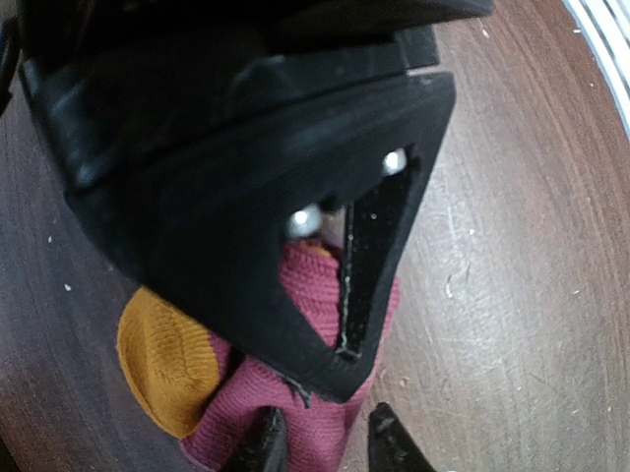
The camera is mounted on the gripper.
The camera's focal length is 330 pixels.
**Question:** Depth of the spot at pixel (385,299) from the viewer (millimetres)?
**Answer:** 77 mm

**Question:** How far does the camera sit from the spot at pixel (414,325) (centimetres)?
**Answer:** 11.4 cm

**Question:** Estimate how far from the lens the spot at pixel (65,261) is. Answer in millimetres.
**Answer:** 106 mm

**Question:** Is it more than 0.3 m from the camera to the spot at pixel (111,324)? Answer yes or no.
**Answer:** no

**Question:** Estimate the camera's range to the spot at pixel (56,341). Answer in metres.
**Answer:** 0.106 m

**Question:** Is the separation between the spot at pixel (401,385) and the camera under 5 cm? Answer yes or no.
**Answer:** no

